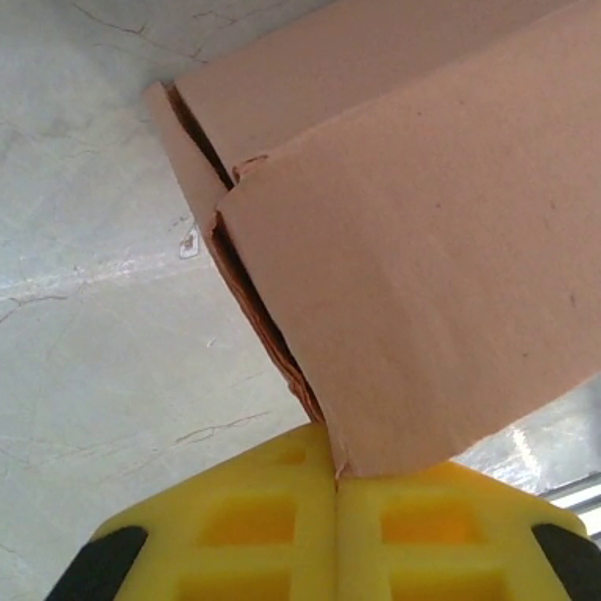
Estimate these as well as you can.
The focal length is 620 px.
(1) gap between jaw tips and the box at pixel [531, 225]? Use cm. Round it.
Solution: I estimate 5 centimeters.
